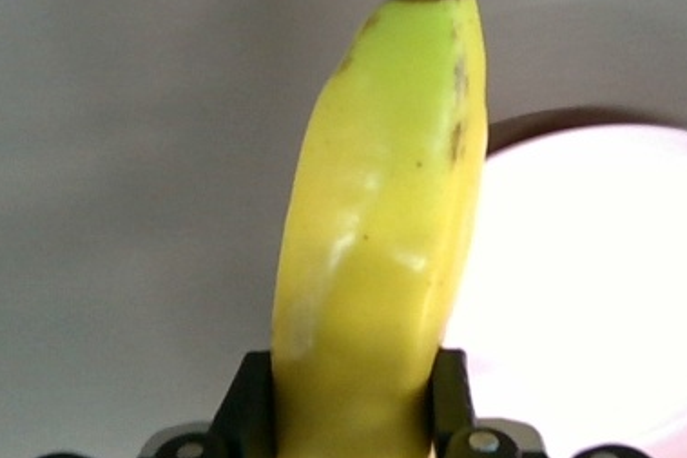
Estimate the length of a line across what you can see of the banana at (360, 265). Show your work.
Actual size ≈ 3.4 cm
Endpoints: (279, 253), (457, 280)
Apparent size = √((457 − 279)² + (280 − 253)²) = 180 px
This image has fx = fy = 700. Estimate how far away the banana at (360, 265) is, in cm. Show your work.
Depth = focal length × actual size / apparent size = 700 × 3.4 / 180 = 13.2 cm
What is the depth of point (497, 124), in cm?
27.4
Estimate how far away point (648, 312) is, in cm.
30.8
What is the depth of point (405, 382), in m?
0.13
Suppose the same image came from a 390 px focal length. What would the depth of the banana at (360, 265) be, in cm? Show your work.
Depth = focal length × actual size / apparent size = 390 × 3.4 / 180 = 7.4 cm
